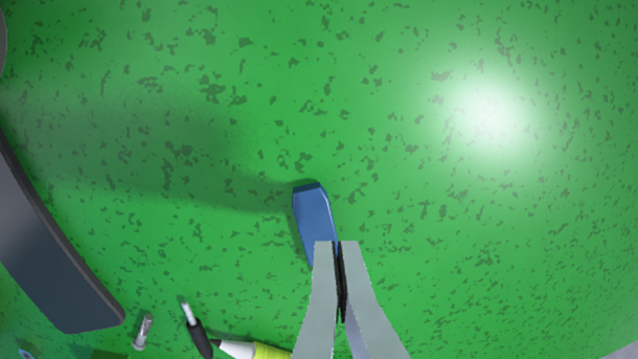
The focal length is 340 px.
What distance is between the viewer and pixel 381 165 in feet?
0.478

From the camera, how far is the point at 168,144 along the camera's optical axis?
0.134 metres

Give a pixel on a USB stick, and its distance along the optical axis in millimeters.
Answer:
(313, 217), 145 millimeters

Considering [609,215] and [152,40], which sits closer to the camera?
[152,40]

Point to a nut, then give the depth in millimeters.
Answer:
(29, 352), 187 millimeters

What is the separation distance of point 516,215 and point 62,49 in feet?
0.784

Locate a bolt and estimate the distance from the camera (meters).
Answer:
[140, 338], 0.177 meters

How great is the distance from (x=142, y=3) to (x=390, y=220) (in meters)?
0.144

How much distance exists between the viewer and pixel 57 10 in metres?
0.102

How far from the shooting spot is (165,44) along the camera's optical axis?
11.6cm

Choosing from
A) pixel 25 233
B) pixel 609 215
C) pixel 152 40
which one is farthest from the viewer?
pixel 609 215

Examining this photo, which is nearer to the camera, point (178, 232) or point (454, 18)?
point (454, 18)

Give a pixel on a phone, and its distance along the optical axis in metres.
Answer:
[37, 243], 0.141 metres

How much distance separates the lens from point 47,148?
5.04 inches

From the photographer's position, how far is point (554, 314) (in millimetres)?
216

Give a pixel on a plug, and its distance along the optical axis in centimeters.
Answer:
(198, 333), 17.4 centimeters

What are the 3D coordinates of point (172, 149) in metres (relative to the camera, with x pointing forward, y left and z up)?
(0.135, 0.062, 0.013)

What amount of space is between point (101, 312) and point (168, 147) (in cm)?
12.0

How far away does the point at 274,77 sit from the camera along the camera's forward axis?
126mm

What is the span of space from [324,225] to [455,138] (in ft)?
0.230

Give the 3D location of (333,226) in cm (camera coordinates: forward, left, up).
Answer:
(14.8, -0.6, -2.1)

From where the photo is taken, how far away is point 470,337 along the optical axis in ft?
0.691
